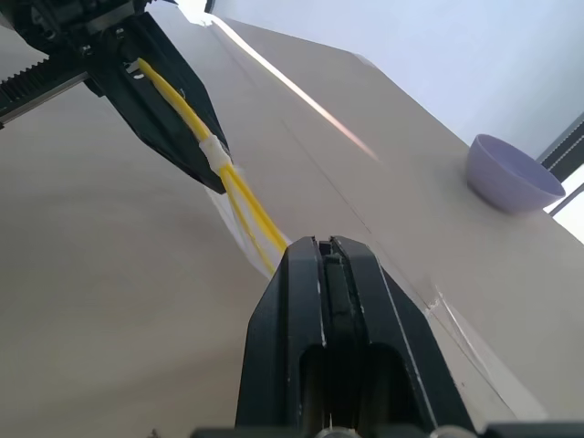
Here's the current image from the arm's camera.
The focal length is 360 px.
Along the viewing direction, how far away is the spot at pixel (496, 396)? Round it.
Somewhere near 0.24 metres.

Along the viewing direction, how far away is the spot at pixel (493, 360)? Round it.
Somewhere near 0.27 metres.

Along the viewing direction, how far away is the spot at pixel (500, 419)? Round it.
Somewhere near 0.23 metres.

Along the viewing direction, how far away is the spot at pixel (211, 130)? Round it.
Somewhere near 0.16 metres.

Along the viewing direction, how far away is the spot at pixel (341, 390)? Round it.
Somewhere near 0.06 metres.

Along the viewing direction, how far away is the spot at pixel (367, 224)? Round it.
Somewhere near 0.33 metres.

